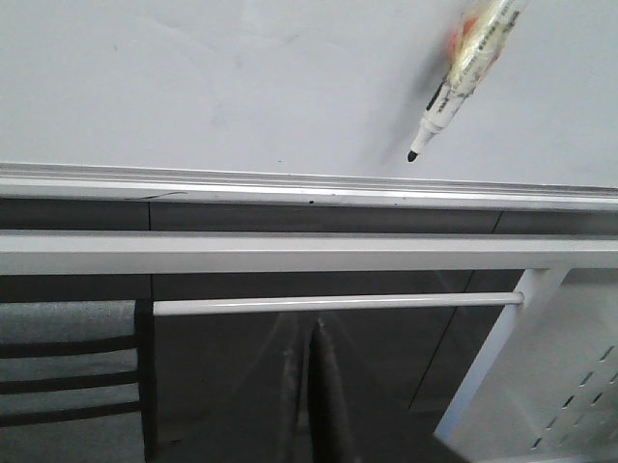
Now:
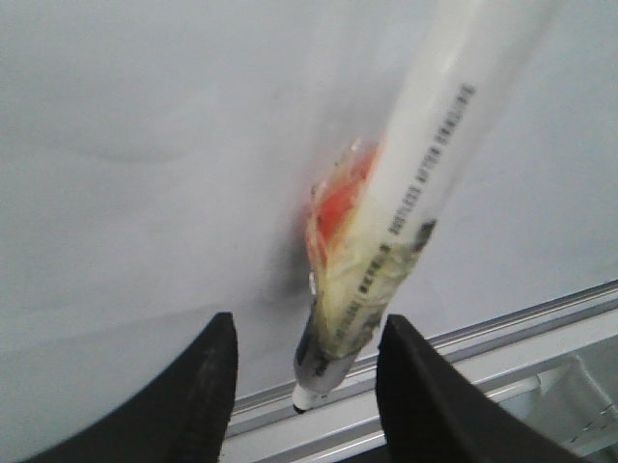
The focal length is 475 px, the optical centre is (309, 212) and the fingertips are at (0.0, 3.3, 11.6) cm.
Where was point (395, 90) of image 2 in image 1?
out of view
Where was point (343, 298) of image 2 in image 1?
[469, 56]
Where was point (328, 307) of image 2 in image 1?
[458, 67]
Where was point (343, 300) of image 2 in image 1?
[469, 57]
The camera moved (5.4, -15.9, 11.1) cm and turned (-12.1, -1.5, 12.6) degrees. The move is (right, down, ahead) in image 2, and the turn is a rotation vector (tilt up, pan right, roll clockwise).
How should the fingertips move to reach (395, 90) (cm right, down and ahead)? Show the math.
Match in image 1: out of view, so can't triangulate
Estimated depth ≈ 9.7 cm
Right of the camera = (x - centre x) * depth / focal length = (395 - 309) * 9.7 / 475 = 1.8 cm
Down from the camera = (y - centre y) * depth / focal length = (90 - 212) * 9.7 / 475 = -2.5 cm
From the fingertips = (right, down, depth) - fingertips = (1.8, -2.5, 9.7) - (0.0, 3.3, 11.6) = (1.8, -5.8, -1.9) cm
Would closing now pinch that exact spot? no
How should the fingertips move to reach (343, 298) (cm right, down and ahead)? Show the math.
Match in image 1: (469, 56)
Lens distortion: small
Without the rotation = (469, 56) rotated by (12.1, 1.5, -12.6) degrees = (447, -105)
Shift in y = -105 - 298 = -403 px
Pixels from centre = -105 - 212 = -317 px
Depth = (focal length * move down - pixels from centre * move ahead) / shift = (475 * (-15.9) - (-317) * 11.1) / (-403) = (-7552.5 - (-3518.7)) / (-403) = -4033.8 / (-403) = 10.0 cm
Right of the camera = (x - centre x) * depth / focal length = (343 - 309) * 10.0 / 475 = 0.7 cm
Down from the camera = (y - centre y) * depth / focal length = (298 - 212) * 10.0 / 475 = 1.8 cm
From the fingertips = (right, down, depth) - fingertips = (0.7, 1.8, 10.0) - (0.0, 3.3, 11.6) = (0.7, -1.5, -1.6) cm
Would closing now pinch that exact spot? no
